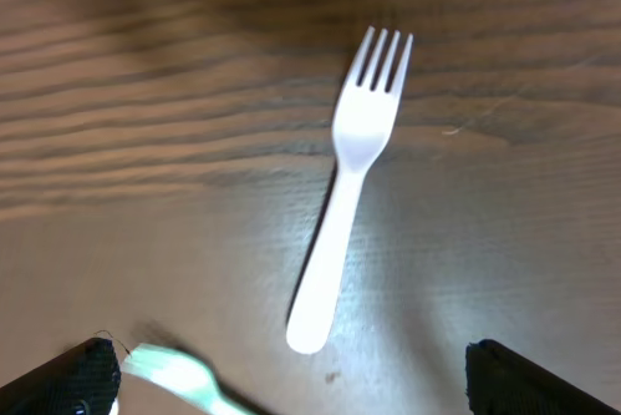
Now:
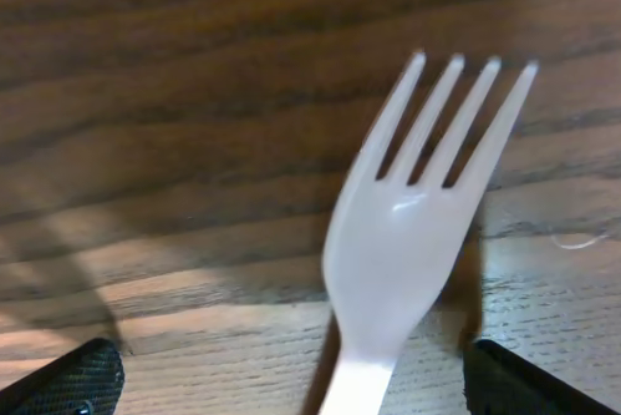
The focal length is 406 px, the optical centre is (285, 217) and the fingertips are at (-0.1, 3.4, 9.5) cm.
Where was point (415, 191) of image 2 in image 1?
[374, 93]
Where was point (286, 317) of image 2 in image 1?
[310, 166]
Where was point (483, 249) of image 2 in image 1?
[402, 132]
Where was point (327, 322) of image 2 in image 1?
[332, 167]
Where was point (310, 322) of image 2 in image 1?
[322, 169]
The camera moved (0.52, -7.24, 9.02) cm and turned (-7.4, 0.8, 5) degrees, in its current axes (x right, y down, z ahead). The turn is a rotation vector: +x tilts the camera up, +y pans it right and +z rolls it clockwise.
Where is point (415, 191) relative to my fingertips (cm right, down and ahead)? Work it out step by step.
Match in image 1: (374, 93)
Lens distortion: small
Corrected for the turn = (374, 93) rotated by (7.4, -0.8, -5) degrees = (358, 26)
Disparity in y = 26 - 191 = -165 px
Pixels from centre = 26 - 217 = -191 px
Depth = (focal length × move down - pixels from centre × move ahead) / disparity = (406 × (-7.24) - (-191) × 9.02) / (-165) = (-2939.44 - (-1722.82)) / (-165) = -1216.62 / (-165) = 7.4 cm
Right of the camera = (x - centre x) × depth / focal length = (415 - 285) × 7.4 / 406 = 2.4 cm
Down from the camera = (y - centre y) × depth / focal length = (191 - 217) × 7.4 / 406 = -0.5 cm
From the fingertips = (right, down, depth) - fingertips = (2.4, -0.5, 7.4) - (-0.1, 3.4, 9.5) = (2.5, -3.9, -2.1) cm
Between the fingers? no
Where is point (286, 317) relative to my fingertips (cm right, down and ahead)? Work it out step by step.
Match in image 1: (310, 166)
Lens distortion: small
Corrected for the turn = (310, 166) rotated by (7.4, -0.8, -5) degrees = (298, 110)
Disparity in y = 110 - 317 = -207 px
Pixels from centre = 110 - 217 = -107 px
Depth = (focal length × move down - pixels from centre × move ahead) / disparity = (406 × (-7.24) - (-107) × 9.02) / (-207) = (-2939.44 - (-965.14)) / (-207) = -1974.3 / (-207) = 9.5 cm
Right of the camera = (x - centre x) × depth / focal length = (286 - 285) × 9.5 / 406 = 0.0 cm
Down from the camera = (y - centre y) × depth / focal length = (317 - 217) × 9.5 / 406 = 2.3 cm
From the fingertips = (right, down, depth) - fingertips = (0.0, 2.3, 9.5) - (-0.1, 3.4, 9.5) = (0.1, -1.1, 0.0) cm
Between the fingers? yes
